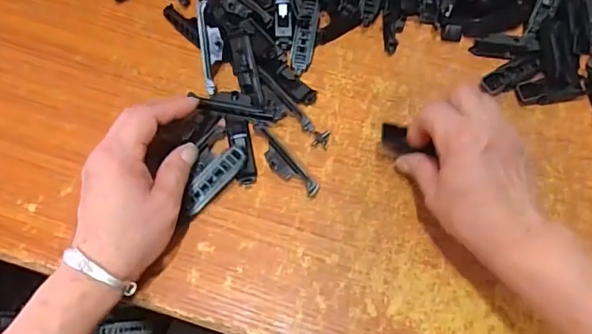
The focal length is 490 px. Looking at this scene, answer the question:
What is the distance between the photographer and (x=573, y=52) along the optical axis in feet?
1.454

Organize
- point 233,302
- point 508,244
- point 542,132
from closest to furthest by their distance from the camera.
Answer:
point 508,244, point 233,302, point 542,132

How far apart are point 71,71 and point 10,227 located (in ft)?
0.484

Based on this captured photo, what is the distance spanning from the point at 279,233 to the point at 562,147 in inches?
10.29

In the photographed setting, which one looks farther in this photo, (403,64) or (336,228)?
(403,64)

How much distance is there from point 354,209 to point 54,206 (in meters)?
0.243

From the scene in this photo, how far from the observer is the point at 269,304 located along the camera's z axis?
14.84 inches

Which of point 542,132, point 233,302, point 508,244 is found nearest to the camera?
point 508,244

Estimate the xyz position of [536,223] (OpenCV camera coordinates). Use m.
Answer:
(0.156, 0.036, 0.317)

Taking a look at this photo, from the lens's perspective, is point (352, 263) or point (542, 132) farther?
point (542, 132)

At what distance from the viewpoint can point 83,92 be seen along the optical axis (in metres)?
0.444

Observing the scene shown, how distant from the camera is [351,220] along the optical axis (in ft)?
1.327

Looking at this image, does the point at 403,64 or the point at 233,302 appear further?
the point at 403,64

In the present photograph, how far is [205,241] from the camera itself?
0.394 meters

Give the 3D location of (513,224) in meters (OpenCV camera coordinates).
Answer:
(0.140, 0.037, 0.315)

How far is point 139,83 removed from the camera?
0.449 metres

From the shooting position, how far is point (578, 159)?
1.401 feet

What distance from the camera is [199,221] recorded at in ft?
1.315

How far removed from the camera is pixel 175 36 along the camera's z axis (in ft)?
1.547

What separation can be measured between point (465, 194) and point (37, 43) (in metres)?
0.401

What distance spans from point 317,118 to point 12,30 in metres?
0.299

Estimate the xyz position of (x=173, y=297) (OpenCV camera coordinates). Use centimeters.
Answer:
(-9.2, 9.8, 37.6)

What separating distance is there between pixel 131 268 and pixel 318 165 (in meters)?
0.171
